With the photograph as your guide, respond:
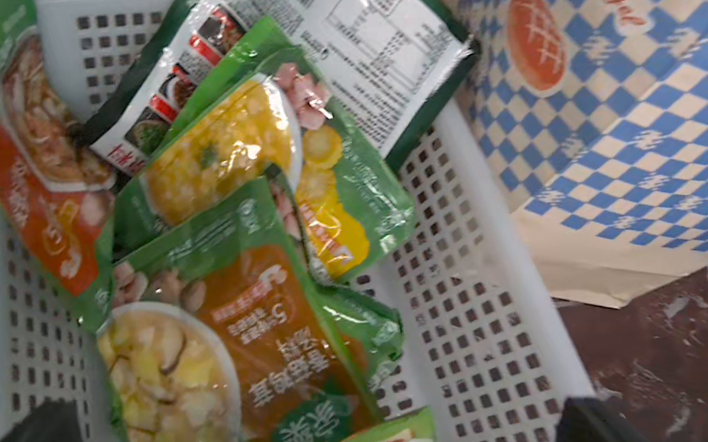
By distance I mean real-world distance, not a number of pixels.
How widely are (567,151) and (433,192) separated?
8.7cm

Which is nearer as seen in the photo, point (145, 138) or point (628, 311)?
point (145, 138)

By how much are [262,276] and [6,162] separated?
130mm

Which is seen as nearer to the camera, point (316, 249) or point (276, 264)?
point (276, 264)

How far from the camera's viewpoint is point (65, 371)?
259 millimetres

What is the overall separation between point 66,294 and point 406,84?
208 mm

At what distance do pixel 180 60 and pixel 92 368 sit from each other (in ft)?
0.566

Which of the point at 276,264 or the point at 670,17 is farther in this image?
the point at 276,264

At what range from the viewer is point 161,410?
27.0cm

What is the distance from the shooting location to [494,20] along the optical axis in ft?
0.963

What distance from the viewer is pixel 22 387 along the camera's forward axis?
21.5 centimetres

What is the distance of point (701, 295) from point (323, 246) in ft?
1.186

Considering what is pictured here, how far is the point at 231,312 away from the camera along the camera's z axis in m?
0.269

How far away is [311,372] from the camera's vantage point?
26.7cm

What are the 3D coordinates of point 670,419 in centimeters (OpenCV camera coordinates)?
(22.8, 13.0, 42.1)

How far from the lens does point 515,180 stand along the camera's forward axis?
0.309m

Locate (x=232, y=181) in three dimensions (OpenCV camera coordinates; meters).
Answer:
(-0.069, -0.022, 0.288)

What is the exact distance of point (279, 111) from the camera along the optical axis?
0.286 meters

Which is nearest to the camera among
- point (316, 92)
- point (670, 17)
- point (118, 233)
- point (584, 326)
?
point (670, 17)

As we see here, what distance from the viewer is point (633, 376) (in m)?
0.423

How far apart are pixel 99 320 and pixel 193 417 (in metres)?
0.067

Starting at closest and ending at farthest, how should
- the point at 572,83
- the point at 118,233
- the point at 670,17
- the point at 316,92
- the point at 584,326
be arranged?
the point at 670,17
the point at 572,83
the point at 316,92
the point at 118,233
the point at 584,326

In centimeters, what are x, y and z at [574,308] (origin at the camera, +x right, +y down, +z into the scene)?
(16.8, 5.9, 42.7)
